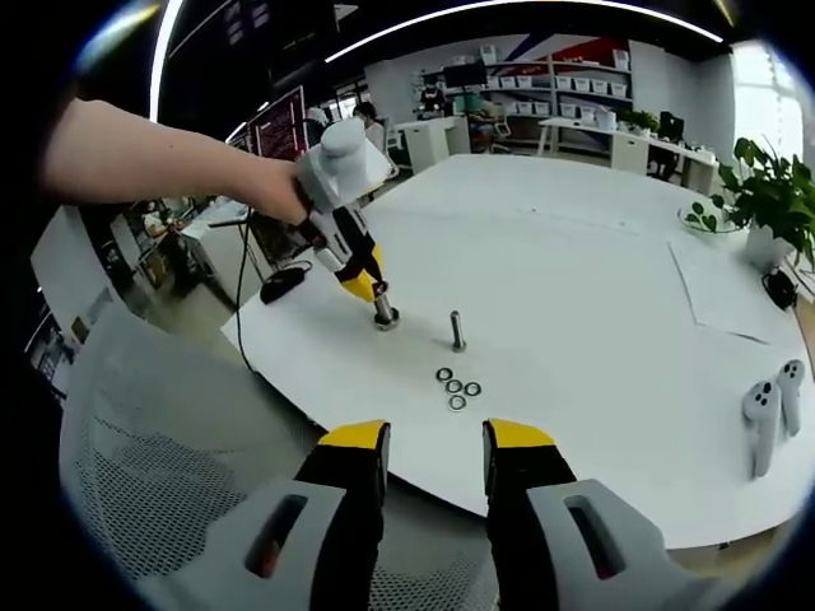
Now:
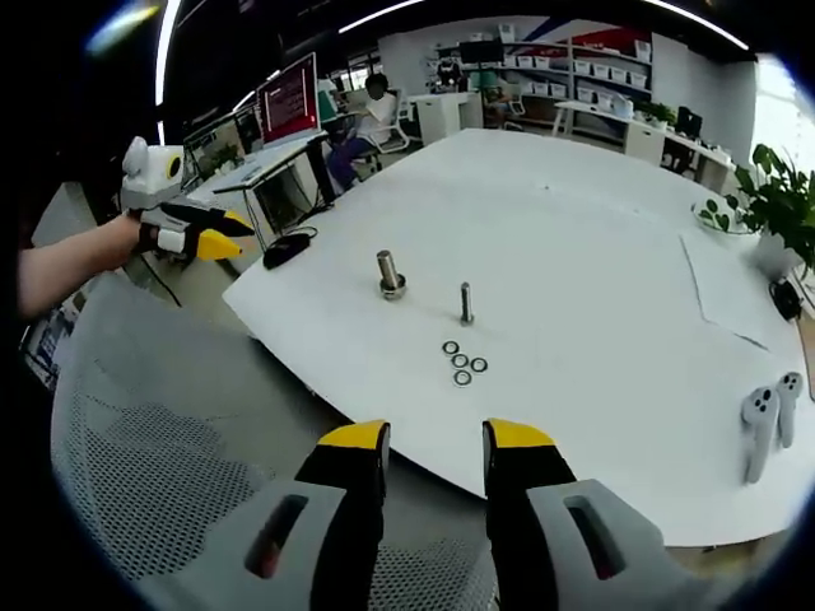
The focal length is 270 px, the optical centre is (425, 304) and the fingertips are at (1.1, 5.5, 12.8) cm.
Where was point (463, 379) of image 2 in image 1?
[457, 404]
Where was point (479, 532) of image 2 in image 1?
[480, 549]
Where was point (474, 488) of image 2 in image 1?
[474, 506]
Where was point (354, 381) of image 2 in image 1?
[353, 410]
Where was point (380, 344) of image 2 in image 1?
[376, 374]
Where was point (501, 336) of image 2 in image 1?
[493, 358]
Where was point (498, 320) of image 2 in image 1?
[490, 343]
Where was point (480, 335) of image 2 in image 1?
[473, 360]
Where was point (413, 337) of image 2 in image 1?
[407, 366]
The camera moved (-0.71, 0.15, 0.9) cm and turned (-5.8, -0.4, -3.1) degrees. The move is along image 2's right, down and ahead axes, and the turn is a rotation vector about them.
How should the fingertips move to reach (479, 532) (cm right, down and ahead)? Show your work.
Match in image 1: (480, 549)
Lens distortion: too large to triangulate
Depth by eye: about 15.8 cm
Right of the camera: about 4.4 cm
Down from the camera: about 18.7 cm
Offset = (right, down, depth) - fingertips = (4.4, 18.7, 15.8) - (1.1, 5.5, 12.8) = (3.3, 13.2, 3.0) cm
Between the fingers? no
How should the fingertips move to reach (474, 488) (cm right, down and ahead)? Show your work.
Match in image 1: (474, 506)
Lens distortion: too large to triangulate
Depth by eye: about 19.0 cm
Right of the camera: about 4.2 cm
Down from the camera: about 15.8 cm
Offset = (right, down, depth) - fingertips = (4.2, 15.8, 19.0) - (1.1, 5.5, 12.8) = (3.1, 10.3, 6.2) cm
Between the fingers? no
